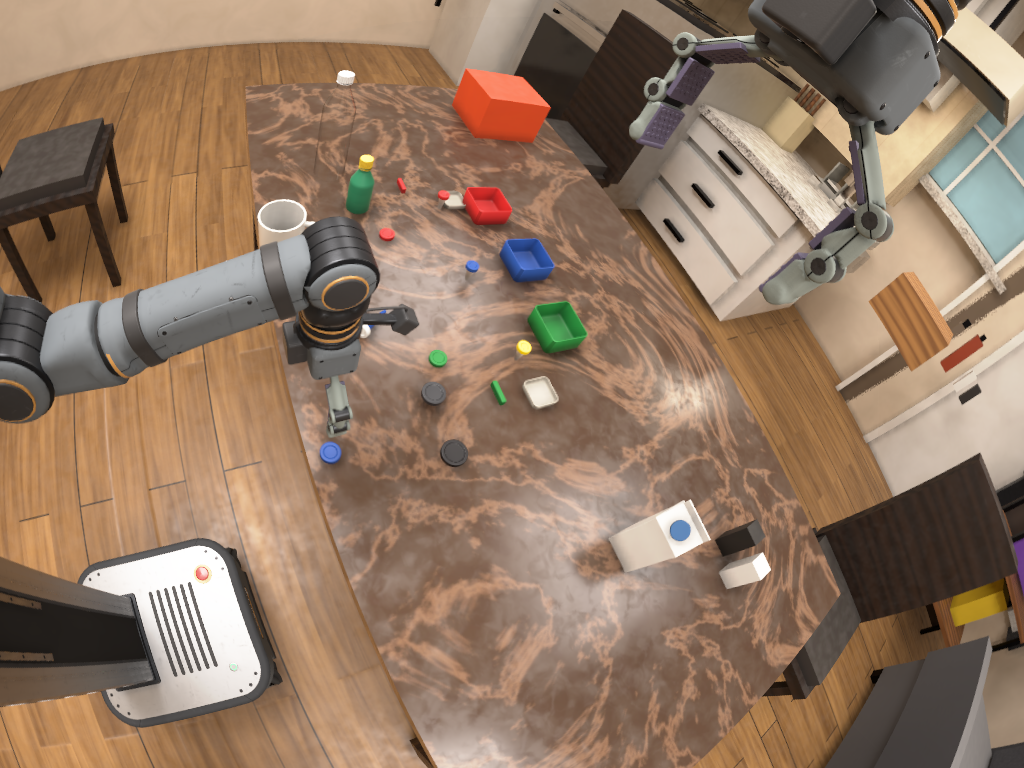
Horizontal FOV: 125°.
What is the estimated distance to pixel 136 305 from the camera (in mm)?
286

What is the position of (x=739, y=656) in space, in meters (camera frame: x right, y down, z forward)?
(0.440, 0.527, 0.724)

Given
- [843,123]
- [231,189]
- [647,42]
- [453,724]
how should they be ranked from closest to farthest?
[453,724], [647,42], [231,189], [843,123]

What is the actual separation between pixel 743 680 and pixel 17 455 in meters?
2.103

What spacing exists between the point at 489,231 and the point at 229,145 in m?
1.857

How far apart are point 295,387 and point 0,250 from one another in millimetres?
2064

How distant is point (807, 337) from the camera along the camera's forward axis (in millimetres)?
3097

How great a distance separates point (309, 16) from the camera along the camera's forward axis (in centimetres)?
251.2

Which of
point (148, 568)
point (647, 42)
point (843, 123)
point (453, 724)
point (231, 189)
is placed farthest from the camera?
point (843, 123)

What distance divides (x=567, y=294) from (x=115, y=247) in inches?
72.24

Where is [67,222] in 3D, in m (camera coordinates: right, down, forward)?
(-1.980, -0.720, 1.321)

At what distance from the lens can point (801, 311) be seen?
3.219 m

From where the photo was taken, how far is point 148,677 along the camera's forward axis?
2.157ft

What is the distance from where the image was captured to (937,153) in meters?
1.756

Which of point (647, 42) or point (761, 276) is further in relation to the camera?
point (761, 276)

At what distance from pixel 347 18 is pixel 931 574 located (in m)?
4.622

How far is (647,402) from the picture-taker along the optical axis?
3.125 feet

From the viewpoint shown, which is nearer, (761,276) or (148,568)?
(148,568)

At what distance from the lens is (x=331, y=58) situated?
2.657 meters

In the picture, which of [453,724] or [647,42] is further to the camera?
[647,42]

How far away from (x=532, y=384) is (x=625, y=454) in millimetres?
221

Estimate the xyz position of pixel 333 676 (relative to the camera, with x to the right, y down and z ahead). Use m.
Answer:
(-0.499, 0.818, 1.065)

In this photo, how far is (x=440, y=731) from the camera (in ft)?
1.662
